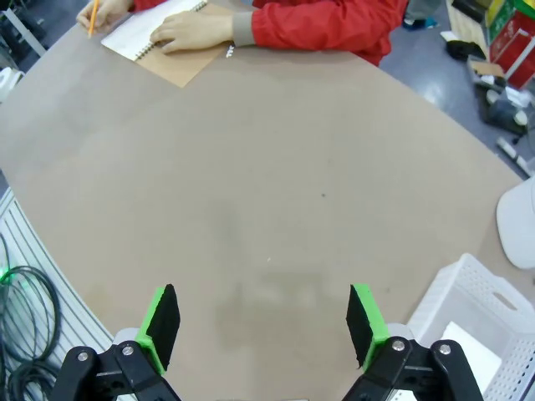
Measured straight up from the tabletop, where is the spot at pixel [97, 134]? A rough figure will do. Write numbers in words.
Zero centimetres
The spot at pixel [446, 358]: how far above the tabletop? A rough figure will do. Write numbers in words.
Thirty centimetres
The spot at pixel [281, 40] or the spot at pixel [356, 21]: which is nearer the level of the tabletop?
The spot at pixel [281, 40]
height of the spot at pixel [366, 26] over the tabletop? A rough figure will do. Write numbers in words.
Six centimetres
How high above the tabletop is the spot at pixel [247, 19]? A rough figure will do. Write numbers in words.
Five centimetres
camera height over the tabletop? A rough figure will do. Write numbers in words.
Thirty-nine centimetres
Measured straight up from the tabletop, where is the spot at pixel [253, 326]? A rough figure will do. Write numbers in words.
Zero centimetres
